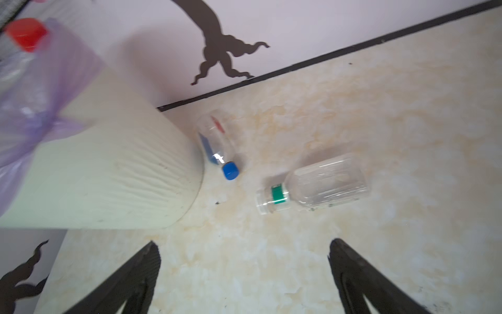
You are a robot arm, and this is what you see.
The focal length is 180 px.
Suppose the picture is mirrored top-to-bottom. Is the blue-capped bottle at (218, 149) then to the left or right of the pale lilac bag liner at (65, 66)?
right
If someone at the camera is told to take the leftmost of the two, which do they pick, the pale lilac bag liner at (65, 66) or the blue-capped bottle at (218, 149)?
the pale lilac bag liner
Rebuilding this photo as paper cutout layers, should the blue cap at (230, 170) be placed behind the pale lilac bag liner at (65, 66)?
yes
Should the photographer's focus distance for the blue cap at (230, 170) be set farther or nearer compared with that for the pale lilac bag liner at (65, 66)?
farther
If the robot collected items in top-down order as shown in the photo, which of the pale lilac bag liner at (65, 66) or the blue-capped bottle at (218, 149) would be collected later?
the blue-capped bottle
